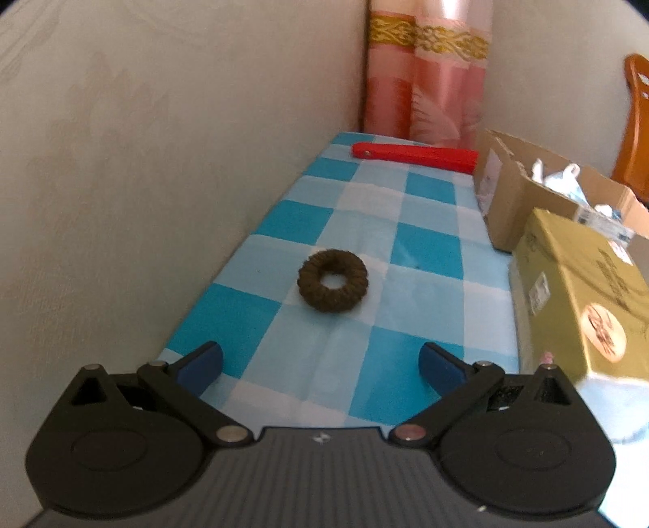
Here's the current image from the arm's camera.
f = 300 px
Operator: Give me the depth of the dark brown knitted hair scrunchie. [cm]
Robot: 19.0 centimeters.
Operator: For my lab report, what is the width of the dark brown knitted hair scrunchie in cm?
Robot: 4.2 centimeters.
